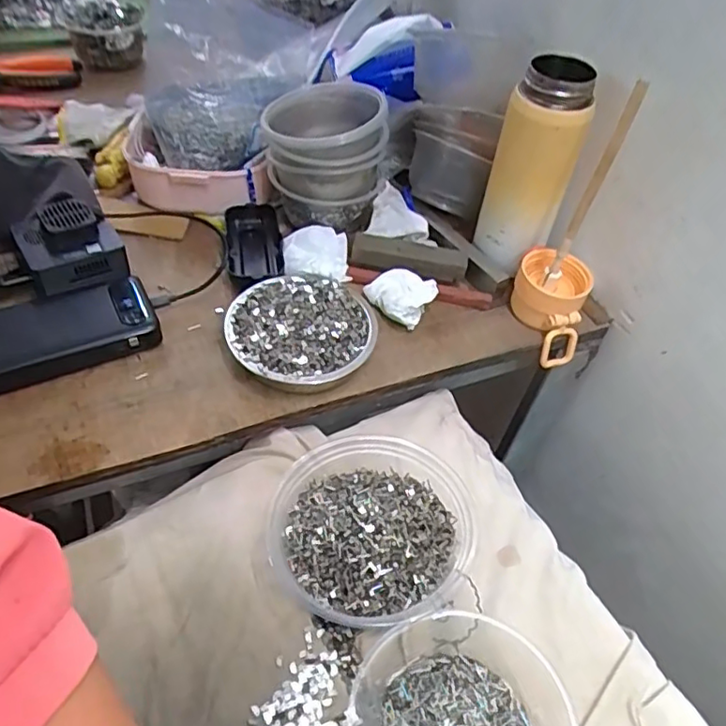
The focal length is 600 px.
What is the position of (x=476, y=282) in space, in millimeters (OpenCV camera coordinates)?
(108, -77, 572)

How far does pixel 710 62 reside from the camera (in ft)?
1.393

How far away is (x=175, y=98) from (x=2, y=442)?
0.338 metres

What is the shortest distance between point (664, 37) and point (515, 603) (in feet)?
1.393

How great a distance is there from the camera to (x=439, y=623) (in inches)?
15.76

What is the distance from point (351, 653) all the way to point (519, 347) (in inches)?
11.63

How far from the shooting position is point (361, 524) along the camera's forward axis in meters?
0.391

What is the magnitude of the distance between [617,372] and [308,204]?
343 mm

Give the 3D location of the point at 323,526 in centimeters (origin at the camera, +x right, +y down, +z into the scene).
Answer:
(-2.6, 10.7, 39.2)

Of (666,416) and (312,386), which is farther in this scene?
(666,416)

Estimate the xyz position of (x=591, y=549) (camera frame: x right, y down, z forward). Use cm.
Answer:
(26.1, 21.3, 68.5)

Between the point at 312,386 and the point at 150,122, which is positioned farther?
the point at 150,122

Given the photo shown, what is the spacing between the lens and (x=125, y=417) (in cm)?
45.1

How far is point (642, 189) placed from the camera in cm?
50.4

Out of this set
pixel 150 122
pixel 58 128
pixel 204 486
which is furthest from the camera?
pixel 58 128

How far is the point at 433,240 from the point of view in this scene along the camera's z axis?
58.8 cm

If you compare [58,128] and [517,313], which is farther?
[58,128]

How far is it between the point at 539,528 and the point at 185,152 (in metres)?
0.462

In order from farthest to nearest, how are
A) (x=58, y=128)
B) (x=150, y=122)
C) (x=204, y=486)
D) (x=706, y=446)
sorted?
(x=58, y=128)
(x=150, y=122)
(x=706, y=446)
(x=204, y=486)

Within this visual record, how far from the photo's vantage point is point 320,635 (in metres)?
0.383

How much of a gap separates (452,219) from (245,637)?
463 mm

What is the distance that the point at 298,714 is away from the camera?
353 millimetres

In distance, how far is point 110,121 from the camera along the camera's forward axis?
0.710m
